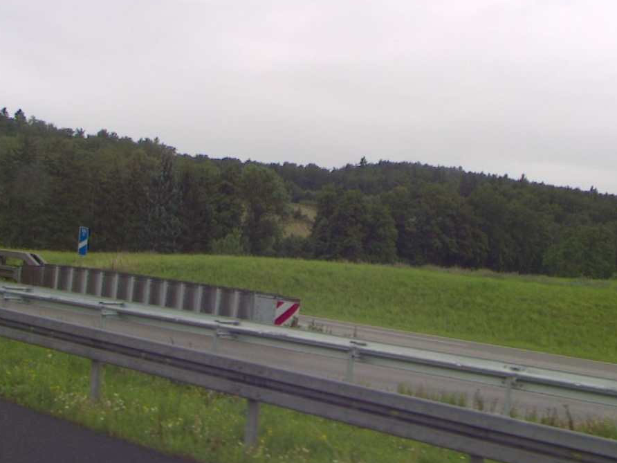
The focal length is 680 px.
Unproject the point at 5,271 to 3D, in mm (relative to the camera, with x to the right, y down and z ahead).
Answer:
(-8586, 1102, 19346)

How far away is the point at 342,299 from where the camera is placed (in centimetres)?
3314

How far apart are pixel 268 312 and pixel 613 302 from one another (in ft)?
69.9

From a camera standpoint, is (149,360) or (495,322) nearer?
(149,360)

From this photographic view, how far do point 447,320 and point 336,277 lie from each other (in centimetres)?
748

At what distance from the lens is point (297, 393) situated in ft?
18.3

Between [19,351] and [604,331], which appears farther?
[604,331]

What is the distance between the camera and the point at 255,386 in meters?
5.71

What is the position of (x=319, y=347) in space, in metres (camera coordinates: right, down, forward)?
(0.15, 1.53, 9.30)

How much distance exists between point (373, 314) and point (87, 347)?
25.0 meters

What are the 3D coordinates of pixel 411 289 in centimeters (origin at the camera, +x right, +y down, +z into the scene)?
(510, 275, 3357)

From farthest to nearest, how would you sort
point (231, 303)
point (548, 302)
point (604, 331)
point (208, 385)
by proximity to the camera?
point (548, 302)
point (604, 331)
point (231, 303)
point (208, 385)

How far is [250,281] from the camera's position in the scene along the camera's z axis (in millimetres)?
36281

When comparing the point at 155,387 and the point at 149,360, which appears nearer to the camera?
the point at 149,360

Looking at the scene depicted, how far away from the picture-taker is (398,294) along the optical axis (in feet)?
110

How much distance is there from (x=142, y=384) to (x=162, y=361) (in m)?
2.69

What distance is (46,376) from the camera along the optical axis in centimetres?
740

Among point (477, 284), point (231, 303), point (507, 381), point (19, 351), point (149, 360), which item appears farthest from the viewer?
point (477, 284)

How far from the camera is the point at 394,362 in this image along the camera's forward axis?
8.85 metres

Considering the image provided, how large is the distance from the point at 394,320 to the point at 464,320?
10.1ft

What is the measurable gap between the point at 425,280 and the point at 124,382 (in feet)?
90.1

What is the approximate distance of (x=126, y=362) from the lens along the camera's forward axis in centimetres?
651

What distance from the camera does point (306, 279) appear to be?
35668 millimetres
